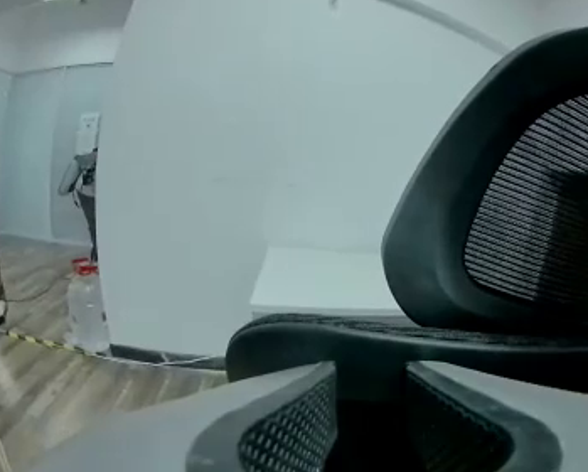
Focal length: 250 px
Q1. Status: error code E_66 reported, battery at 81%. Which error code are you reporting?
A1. I am reporting error code E_66.

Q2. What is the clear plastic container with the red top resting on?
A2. The wood-look floor

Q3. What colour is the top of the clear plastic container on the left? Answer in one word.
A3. Red

Q4. The surface at (201, 329) — depth? In meters, please. Roughly is fine.
A4. about 1.4 meters

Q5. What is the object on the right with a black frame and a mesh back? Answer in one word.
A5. Chair

Q6. between the surface at (288, 12) and the spot located at (320, 282) which is further from camera
A6. the surface at (288, 12)

Q7. does the surface at (447, 64) sit further than 2.2 meters away from the lens
A7. no

Q8. Find the difference in distance from the camera, the surface at (177, 349) versus the surface at (169, 150). In meters, please. Roughly is fine.
A8. about 0.2 meters

